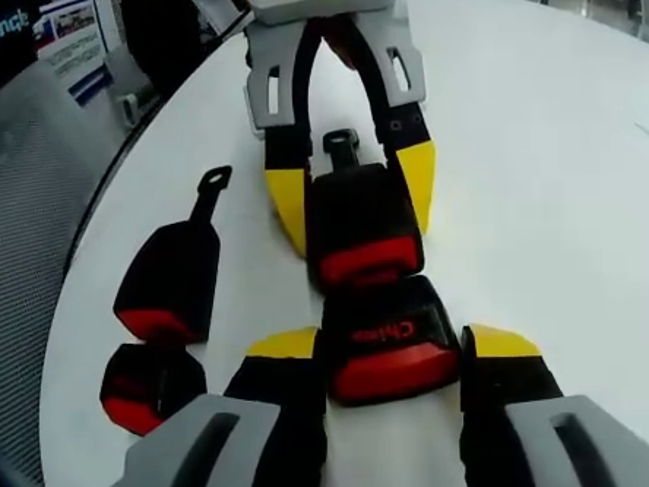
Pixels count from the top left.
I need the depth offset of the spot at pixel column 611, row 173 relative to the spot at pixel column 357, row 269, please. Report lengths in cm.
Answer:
about 2.3 centimeters
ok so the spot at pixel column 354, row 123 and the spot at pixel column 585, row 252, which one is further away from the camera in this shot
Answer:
the spot at pixel column 354, row 123
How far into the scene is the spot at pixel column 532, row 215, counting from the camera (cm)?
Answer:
about 15.4 centimeters
